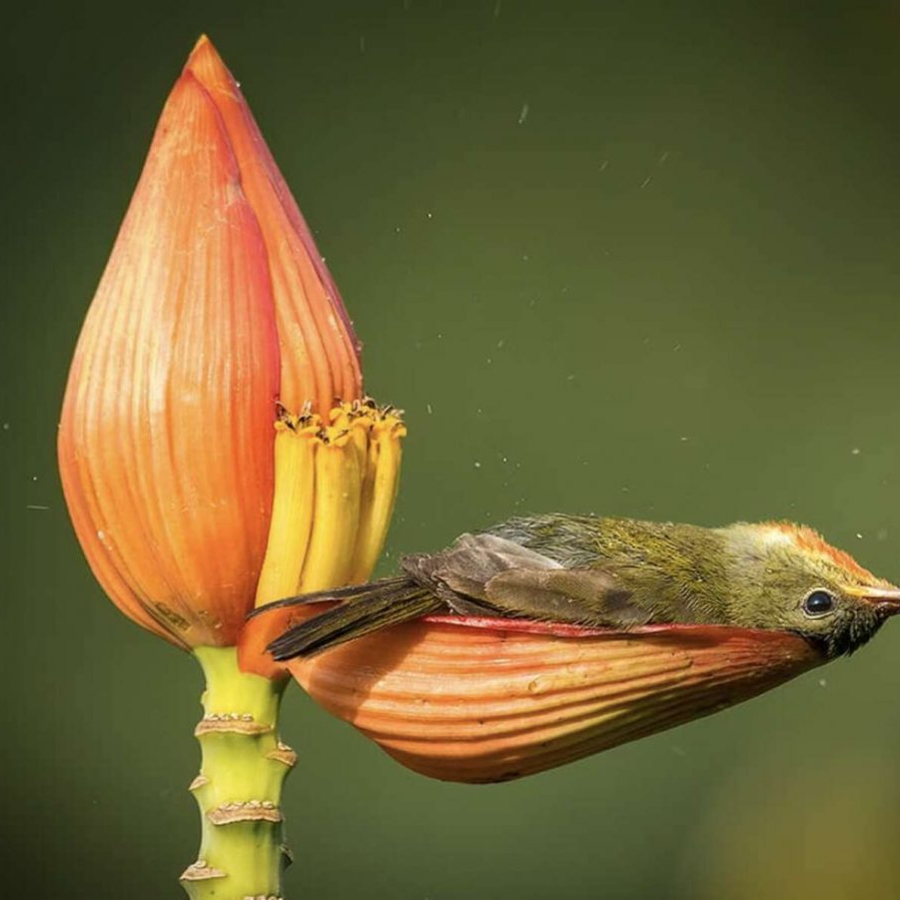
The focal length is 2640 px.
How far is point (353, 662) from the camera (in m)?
0.36
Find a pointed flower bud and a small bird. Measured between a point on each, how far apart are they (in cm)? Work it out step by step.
Pointed flower bud: pixel (221, 388), depth ≈ 35.2 cm
Small bird: pixel (629, 581), depth ≈ 38.1 cm
Gap across the image ≈ 6.1 cm
Depth gap = 38.1 − 35.2 = 2.9 cm
Distance = √(gap across the image² + depth gap²) = √(6.1² + 2.9²) = 6.8 cm
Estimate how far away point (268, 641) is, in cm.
36.3
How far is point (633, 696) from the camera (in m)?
0.35
